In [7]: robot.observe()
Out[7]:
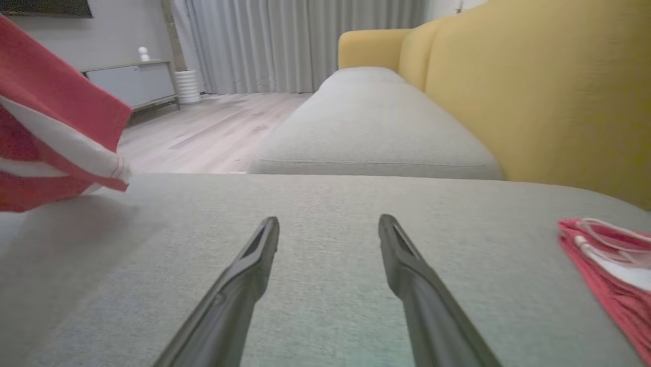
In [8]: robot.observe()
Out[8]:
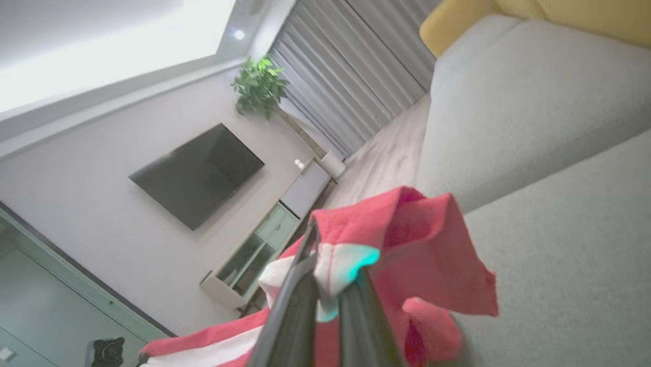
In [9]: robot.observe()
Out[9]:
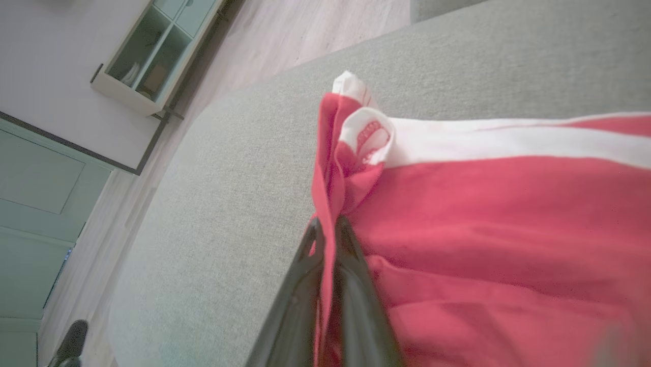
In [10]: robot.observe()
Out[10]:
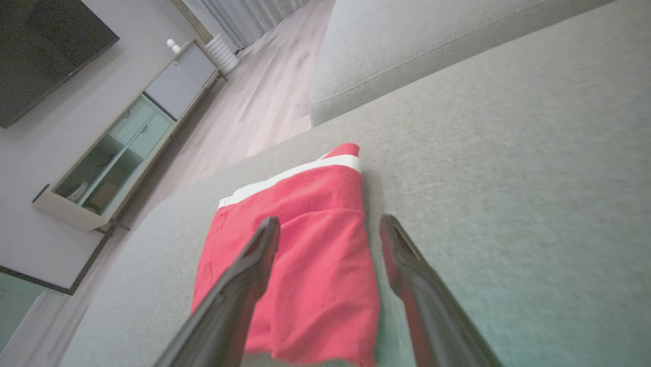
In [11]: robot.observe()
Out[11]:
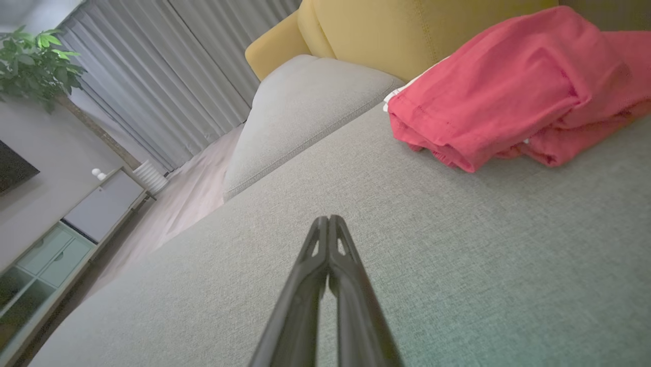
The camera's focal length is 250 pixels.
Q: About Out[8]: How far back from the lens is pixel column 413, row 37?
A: 305.0 centimeters
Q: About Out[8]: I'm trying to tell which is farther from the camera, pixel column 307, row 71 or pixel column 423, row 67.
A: pixel column 307, row 71
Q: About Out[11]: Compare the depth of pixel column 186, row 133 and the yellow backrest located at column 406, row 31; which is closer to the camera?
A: the yellow backrest located at column 406, row 31
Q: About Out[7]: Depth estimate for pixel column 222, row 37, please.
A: 328.1 centimeters
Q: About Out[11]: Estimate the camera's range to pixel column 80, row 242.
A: 191.0 centimeters
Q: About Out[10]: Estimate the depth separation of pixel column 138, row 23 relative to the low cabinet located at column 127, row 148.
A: 51.6 centimeters
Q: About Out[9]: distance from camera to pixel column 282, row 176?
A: 22.9 centimeters
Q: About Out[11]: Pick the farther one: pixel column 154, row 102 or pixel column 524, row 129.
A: pixel column 154, row 102
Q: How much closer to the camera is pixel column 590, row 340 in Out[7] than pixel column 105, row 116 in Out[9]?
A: 155.1 centimeters
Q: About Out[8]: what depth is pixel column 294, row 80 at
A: 390.9 centimeters
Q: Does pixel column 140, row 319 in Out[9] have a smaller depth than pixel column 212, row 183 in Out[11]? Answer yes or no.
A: yes
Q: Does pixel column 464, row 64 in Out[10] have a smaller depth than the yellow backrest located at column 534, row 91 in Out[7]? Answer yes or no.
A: yes
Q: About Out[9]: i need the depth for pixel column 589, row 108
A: 11.0 centimeters
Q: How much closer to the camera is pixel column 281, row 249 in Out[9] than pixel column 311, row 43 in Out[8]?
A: 330.8 centimeters
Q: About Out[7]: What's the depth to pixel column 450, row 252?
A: 21.3 centimeters
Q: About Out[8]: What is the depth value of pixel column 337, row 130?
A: 418.8 centimeters
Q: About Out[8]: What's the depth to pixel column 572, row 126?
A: 43.7 centimeters
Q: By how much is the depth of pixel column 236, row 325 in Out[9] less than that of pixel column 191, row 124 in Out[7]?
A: 200.0 centimeters
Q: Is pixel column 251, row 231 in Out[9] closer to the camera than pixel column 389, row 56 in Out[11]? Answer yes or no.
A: yes
